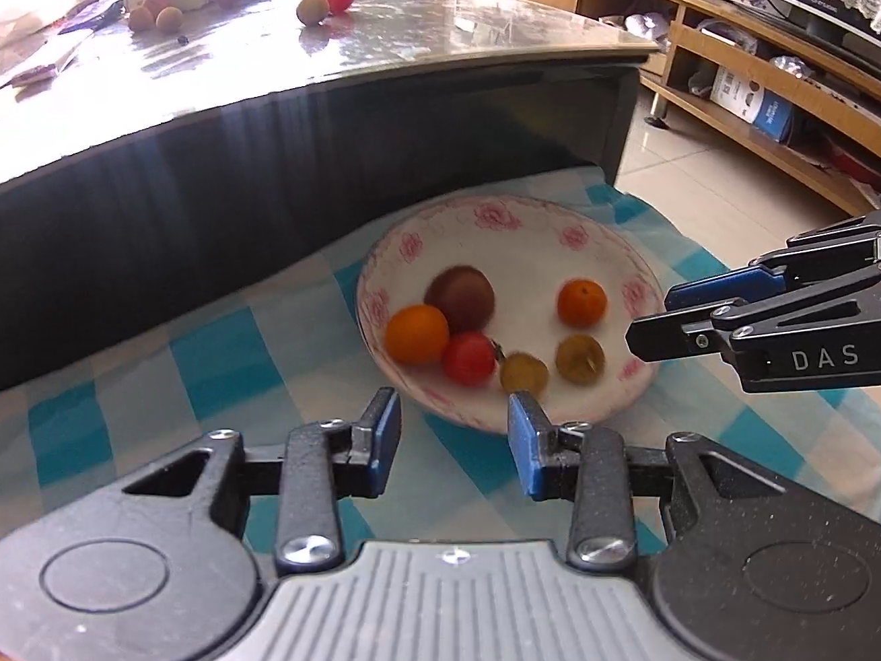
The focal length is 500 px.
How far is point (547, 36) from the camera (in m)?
0.32
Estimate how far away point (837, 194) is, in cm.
85.2
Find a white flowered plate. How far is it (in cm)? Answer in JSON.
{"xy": [592, 228], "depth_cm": 33.3}
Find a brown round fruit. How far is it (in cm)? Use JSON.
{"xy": [461, 290], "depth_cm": 27.1}
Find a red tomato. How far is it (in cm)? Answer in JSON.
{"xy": [469, 357], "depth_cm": 25.8}
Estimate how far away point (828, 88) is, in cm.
80.3
